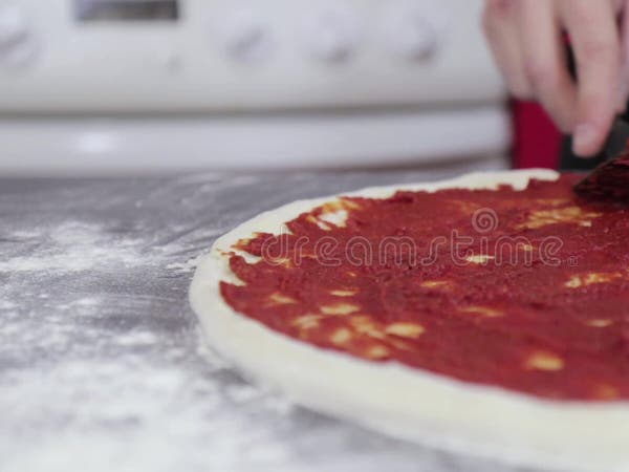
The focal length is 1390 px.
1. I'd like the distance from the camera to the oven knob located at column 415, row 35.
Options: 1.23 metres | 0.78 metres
1.23 metres
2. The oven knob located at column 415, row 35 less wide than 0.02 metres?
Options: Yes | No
No
